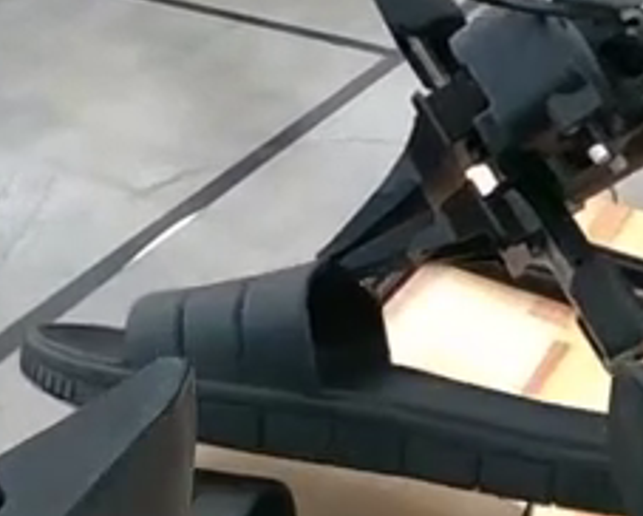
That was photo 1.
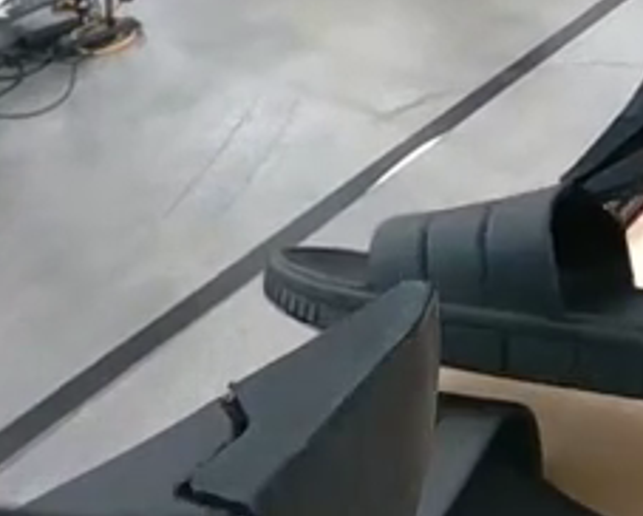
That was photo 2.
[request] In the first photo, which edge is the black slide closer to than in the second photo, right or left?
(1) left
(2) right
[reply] (1) left
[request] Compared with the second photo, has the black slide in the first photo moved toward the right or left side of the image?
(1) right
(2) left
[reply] (2) left
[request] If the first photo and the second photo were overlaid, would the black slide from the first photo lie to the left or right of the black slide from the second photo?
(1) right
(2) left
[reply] (2) left
